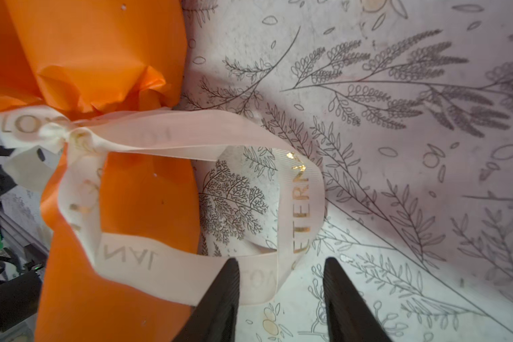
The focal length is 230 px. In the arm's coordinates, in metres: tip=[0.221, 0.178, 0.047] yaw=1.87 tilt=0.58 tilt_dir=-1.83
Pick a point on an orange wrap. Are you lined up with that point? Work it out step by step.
Orange wrap: pixel (74, 27)
Where the gripper would land: (304, 238)
Error right in the image: about -0.089 m
Error up in the image: about 0.097 m
Image right, in the arm's axes = (cos(yaw), sin(yaw)) = (cos(1.87), sin(1.87)) = (-0.295, 0.956)
Image up, in the arm's axes = (-sin(yaw), cos(yaw)) = (-0.956, -0.295)
Move = error right * image right + error up * image up = -0.089 * (-0.295, 0.956) + 0.097 * (-0.956, -0.295) = (-0.066, -0.114) m
New position = tip + move = (0.221, 0.178) + (-0.066, -0.114) = (0.155, 0.064) m
Distance to move = sqrt((-0.066)^2 + (-0.114)^2) = 0.132 m
Lined up (within 0.02 m)? 0.132 >= 0.02, so no
